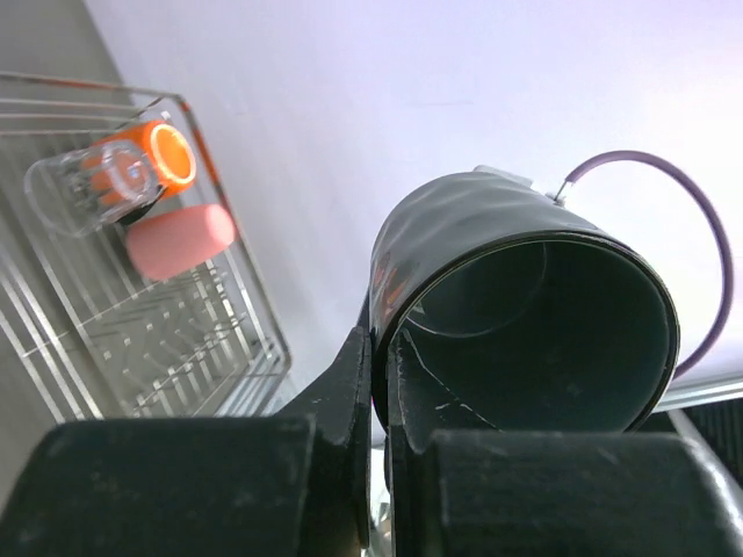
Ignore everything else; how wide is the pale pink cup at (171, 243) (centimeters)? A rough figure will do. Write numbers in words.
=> Seven centimetres.
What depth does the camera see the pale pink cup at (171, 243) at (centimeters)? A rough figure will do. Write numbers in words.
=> Fifty-three centimetres.
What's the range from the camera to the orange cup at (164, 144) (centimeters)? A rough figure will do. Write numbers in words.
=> Fifty-two centimetres.
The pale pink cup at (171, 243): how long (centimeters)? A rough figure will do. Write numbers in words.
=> Twelve centimetres.
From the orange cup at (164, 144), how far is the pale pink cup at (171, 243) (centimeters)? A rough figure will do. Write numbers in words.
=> Eleven centimetres.
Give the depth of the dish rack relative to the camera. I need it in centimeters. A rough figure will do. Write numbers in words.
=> Fifty-one centimetres.
